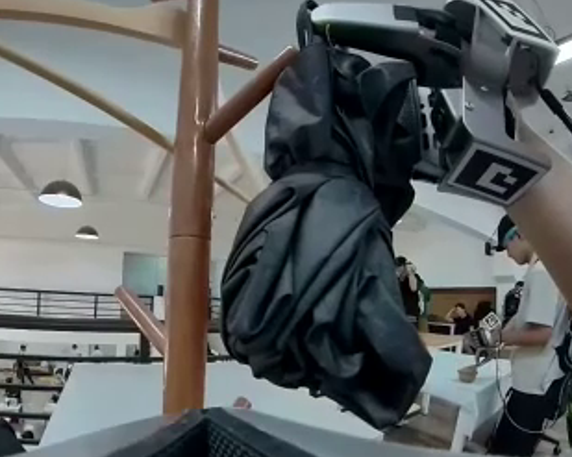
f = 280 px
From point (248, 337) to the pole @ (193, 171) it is 130 mm.
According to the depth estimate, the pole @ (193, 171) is 193 mm from the camera.
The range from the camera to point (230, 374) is 1253 mm.
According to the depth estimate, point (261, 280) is 118 mm from the camera.
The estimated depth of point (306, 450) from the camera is 69 mm.
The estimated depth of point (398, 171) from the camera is 189 mm.
